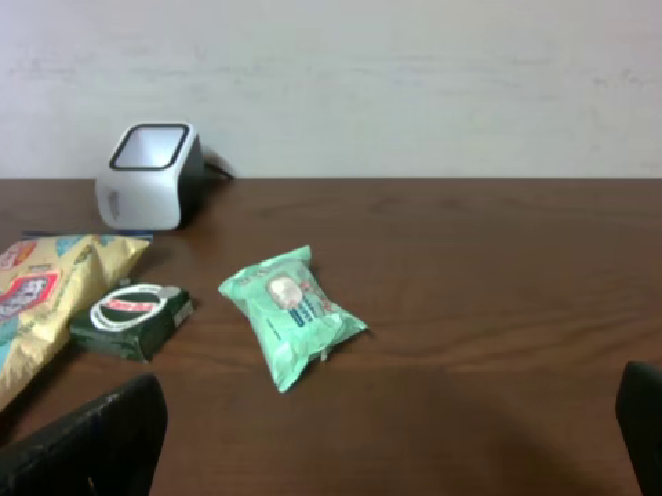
In a mirror-image copy of the picture, is the yellow wipes pack farther left than the white barcode scanner?
no
To wedge a folded napkin into the gap between the small dark green packet at (126, 325) and the mint-green packet at (299, 323), which side of the mint-green packet at (299, 323) should it go against, from the camera's view: left or right?
left
If the picture were mirrored vertically, on which side of the mint-green packet at (299, 323) would the small dark green packet at (126, 325) show up, left or right?
left
Would the yellow wipes pack mostly fit inside a crop of the image's left half?
yes
Should someone push the white barcode scanner leftward, as the camera sees it, to bring it within the gripper's reach?
no
Would the white barcode scanner lead if the white barcode scanner and the mint-green packet at (299, 323) got reeled in toward the camera together?
no
